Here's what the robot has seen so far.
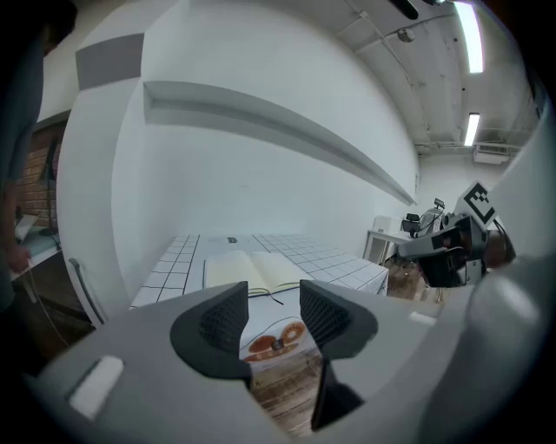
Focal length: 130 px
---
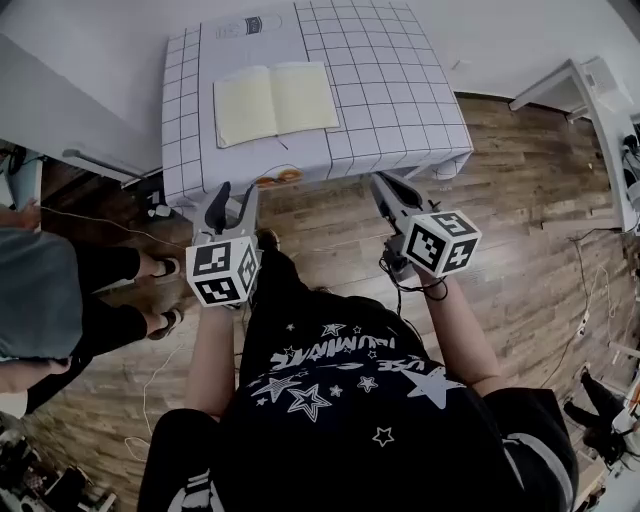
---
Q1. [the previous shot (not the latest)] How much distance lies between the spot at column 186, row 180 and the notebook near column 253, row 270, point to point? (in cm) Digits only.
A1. 53.5

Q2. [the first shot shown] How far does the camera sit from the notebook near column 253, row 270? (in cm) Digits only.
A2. 36.1

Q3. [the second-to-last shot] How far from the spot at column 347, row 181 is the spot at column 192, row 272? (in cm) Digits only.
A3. 123.4

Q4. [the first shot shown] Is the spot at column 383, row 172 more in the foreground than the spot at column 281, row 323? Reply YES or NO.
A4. NO

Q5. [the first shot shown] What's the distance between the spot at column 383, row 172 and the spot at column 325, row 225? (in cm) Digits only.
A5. 99.8

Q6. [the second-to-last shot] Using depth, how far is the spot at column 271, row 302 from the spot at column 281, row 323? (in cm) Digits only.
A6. 5.4

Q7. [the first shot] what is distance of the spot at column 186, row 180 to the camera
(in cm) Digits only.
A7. 55.0

